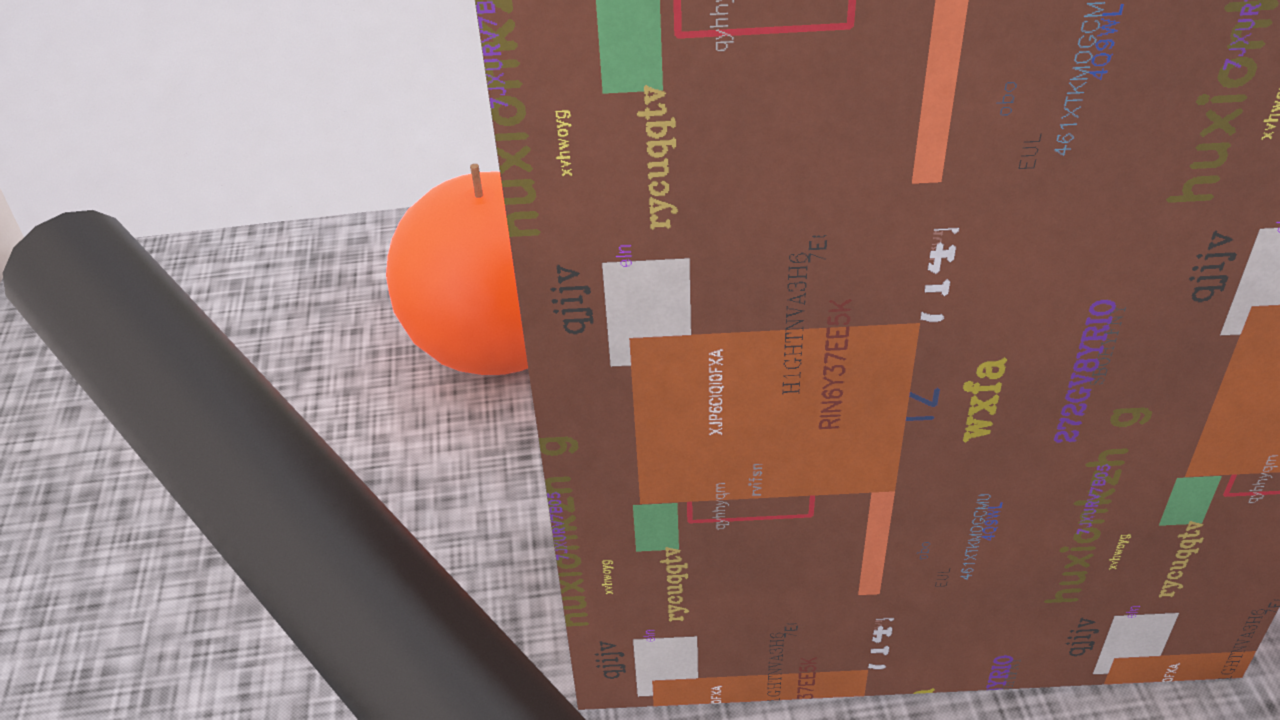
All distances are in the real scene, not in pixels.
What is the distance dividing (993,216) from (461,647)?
0.106 metres

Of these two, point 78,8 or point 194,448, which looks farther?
point 78,8

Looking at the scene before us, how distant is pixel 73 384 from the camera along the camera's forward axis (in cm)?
38.4

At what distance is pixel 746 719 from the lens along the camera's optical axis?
289 millimetres

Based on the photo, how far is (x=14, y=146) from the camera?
1.793 meters

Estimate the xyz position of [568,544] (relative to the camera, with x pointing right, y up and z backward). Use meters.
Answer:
(-0.015, -0.037, -0.249)

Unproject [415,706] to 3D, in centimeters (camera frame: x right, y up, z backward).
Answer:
(-2.8, -4.3, -15.4)

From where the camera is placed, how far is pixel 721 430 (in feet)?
0.745

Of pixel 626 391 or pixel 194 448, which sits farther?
pixel 626 391

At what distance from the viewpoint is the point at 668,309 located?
20.7 cm

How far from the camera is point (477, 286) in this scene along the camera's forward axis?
0.339 metres

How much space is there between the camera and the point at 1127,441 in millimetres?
232

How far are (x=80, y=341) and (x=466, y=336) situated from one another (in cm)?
16.2

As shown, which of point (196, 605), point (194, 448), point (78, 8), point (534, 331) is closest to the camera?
point (194, 448)

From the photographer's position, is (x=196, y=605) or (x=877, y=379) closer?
(x=877, y=379)

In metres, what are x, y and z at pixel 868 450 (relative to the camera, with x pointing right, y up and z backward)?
(0.043, -0.017, -0.232)

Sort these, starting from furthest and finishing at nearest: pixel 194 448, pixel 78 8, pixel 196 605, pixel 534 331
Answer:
pixel 78 8 > pixel 196 605 > pixel 534 331 > pixel 194 448

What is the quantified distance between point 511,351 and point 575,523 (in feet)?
0.377

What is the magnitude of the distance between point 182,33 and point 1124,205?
6.819 ft

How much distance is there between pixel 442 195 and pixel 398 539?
0.200 metres

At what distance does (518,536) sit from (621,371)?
0.128 metres

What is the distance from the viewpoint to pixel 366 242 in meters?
0.431

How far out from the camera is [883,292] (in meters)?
0.205
